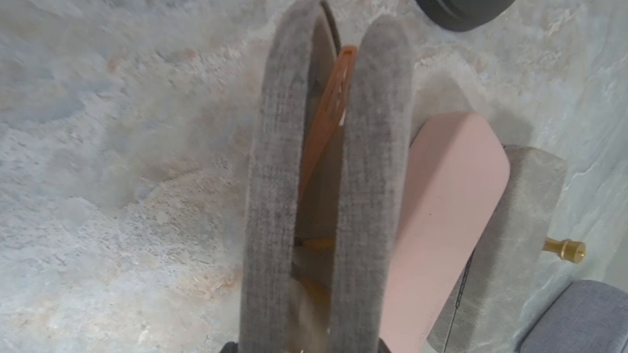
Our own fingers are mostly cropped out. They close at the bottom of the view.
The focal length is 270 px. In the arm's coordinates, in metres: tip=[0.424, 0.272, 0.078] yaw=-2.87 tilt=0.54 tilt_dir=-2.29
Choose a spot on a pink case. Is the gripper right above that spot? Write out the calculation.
Pink case: pixel (457, 174)
Where the gripper would land: (254, 274)
Error right in the picture ≈ 0.115 m
Error up in the picture ≈ 0.050 m
Picture right, in the arm's axes = (cos(yaw), sin(yaw)) = (cos(-2.87), sin(-2.87)) = (-0.963, -0.268)
Picture up, in the arm's axes = (-sin(yaw), cos(yaw)) = (0.268, -0.963)
Move = error right × picture right + error up × picture up = 0.115 × (-0.963, -0.268) + 0.050 × (0.268, -0.963) = (-0.097, -0.079) m
New position = tip + move = (0.424, 0.272) + (-0.097, -0.079) = (0.327, 0.193) m
Length of the move = √((-0.097)² + (-0.079)²) = 0.125 m
Lined up (within 0.02 m)? 0.125 ≥ 0.02, so no
